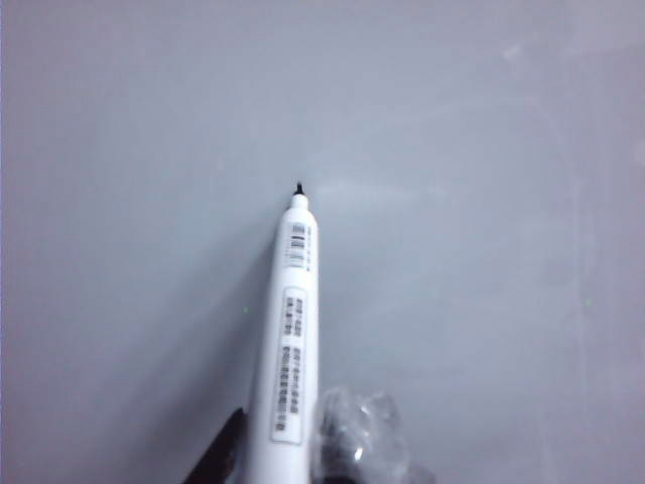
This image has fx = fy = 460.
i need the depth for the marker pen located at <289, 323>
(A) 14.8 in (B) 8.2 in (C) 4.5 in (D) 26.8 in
(C)

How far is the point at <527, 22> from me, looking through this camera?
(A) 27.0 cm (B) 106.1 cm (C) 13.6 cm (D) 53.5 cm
(C)

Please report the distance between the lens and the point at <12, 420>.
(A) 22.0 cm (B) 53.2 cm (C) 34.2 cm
(A)

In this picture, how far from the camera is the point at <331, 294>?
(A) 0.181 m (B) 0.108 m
(A)

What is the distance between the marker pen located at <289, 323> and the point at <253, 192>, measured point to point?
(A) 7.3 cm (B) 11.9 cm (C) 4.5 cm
(A)

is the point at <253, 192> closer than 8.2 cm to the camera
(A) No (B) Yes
(A)

